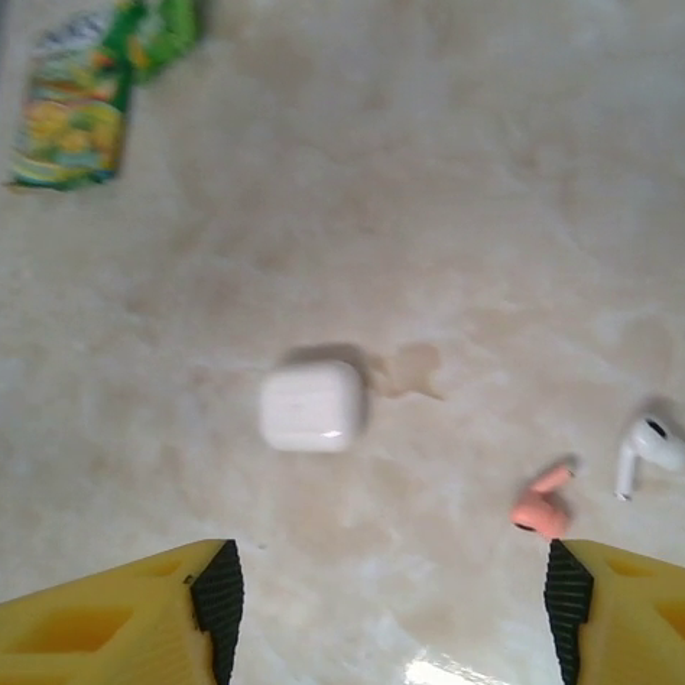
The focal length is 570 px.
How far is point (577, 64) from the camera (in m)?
0.245
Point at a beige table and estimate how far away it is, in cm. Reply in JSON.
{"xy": [507, 172], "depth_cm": 25.6}
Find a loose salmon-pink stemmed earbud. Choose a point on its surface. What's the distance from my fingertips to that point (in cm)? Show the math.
Where the fingertips would meet: at (395, 567), depth ≈ 9.3 cm
Loose salmon-pink stemmed earbud: at (544, 506), depth ≈ 22.1 cm
Ahead = object depth − fingertip depth = 22.1 − 9.3 = 12.8 cm
Right of the fingertips ≈ 5.9 cm
Down from the fingertips ≈ 2.4 cm
Straight-line distance = √(ahead² + right² + down²) = √(12.8² + 5.9² + 2.4²) = 14.3 cm
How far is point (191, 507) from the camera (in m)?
0.340
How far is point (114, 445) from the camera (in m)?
0.389
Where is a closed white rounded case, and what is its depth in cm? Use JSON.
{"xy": [312, 406], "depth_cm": 27.4}
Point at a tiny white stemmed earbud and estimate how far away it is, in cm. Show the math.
Position in the image: (649, 448)
Edge pixels: (617, 467), (680, 430)
Size in pixels = √((680 − 617)² + (467 − 430)²) = 73 px
Real size ≈ 2.6 cm
Distance from the camera = focal length × real size ÷ size in pixels = 570 × 2.6 ÷ 73 = 20.3 cm
